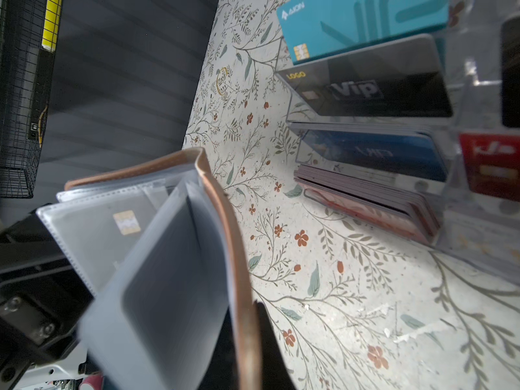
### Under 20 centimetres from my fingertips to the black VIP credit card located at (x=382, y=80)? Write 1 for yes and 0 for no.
1

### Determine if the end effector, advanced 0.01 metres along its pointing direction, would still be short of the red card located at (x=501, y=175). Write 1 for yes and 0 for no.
1

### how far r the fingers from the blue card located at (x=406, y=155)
approx 11.1 centimetres

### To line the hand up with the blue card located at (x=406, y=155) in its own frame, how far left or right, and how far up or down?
Move the gripper 8.6 centimetres to the right and 5.1 centimetres up.

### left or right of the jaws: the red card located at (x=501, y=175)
Right, that's it.

